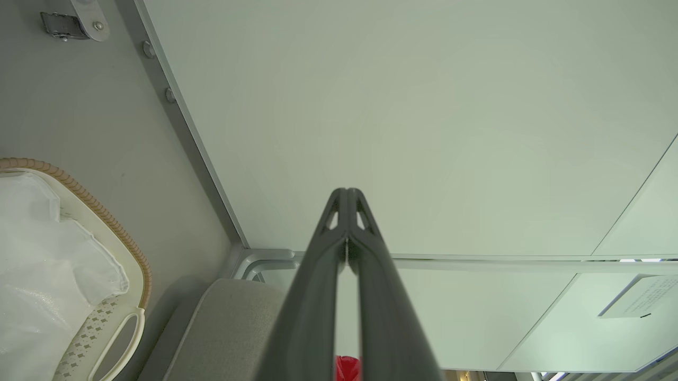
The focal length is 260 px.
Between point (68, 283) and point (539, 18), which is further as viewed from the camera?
point (539, 18)

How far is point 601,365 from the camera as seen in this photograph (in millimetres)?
1206

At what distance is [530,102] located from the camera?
20.22 inches

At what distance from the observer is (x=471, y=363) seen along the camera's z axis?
4.206ft

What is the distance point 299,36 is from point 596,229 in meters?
0.924

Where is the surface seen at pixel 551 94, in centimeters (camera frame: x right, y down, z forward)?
(41.9, -17.4, 49.9)

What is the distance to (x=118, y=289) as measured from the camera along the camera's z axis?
39.2cm

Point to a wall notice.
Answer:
[638,301]

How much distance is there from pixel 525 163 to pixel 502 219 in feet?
0.603

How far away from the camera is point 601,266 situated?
75.8 cm

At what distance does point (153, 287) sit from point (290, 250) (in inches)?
15.62

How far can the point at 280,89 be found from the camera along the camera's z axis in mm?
557

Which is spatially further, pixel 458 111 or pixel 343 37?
pixel 458 111

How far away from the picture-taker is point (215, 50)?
51.9 cm

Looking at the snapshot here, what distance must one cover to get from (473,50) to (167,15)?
58.8cm

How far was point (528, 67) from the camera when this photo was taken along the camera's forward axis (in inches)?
18.74

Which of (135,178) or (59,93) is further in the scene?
(135,178)

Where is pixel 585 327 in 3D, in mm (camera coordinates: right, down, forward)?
(999, 596, 991)
